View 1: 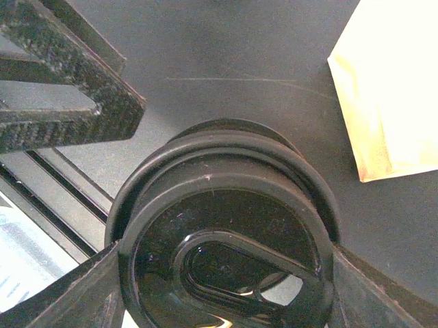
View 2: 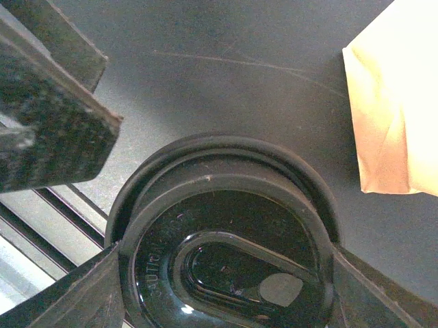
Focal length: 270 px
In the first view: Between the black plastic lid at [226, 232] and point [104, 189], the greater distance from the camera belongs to point [104, 189].
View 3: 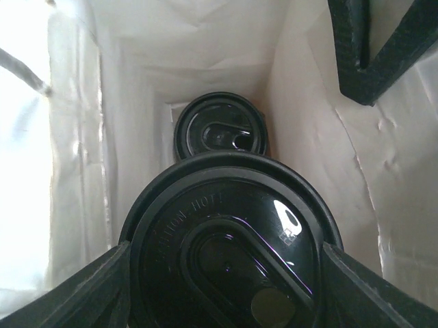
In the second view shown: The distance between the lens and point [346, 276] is 7.9 cm.
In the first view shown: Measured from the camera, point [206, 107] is 23.8 cm away.
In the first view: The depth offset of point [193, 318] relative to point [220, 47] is -15.4 cm.
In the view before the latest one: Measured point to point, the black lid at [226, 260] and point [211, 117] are 13.1 cm apart.
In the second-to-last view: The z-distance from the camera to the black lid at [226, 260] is 8.8 cm.
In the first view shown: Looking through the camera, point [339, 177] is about 22.4 cm away.
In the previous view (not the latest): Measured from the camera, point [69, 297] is 6.5 cm away.
